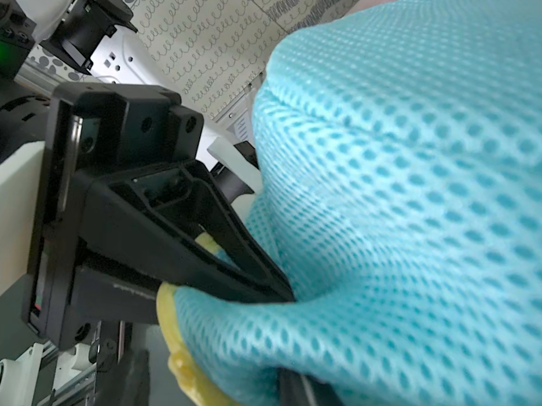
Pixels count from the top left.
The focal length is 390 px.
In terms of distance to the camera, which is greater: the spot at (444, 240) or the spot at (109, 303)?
The spot at (109, 303)
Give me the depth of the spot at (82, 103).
Roughly 5.1 in
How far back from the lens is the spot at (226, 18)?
Roughly 24.6 in
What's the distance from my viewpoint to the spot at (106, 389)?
Roughly 3.1 in
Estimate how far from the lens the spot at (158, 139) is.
Roughly 6.5 in
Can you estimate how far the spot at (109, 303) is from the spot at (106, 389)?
Roughly 2.7 in
